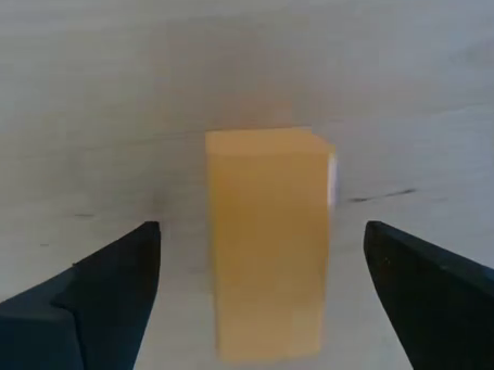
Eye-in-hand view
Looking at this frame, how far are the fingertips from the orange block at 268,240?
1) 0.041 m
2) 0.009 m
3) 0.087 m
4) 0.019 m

4

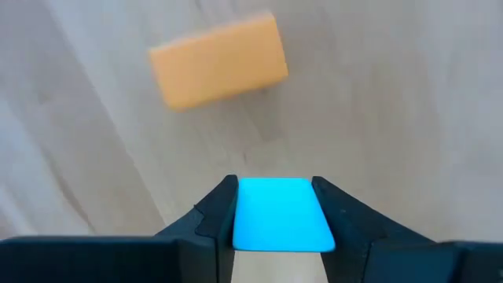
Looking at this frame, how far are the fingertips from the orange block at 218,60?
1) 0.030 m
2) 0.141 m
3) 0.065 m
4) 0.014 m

3

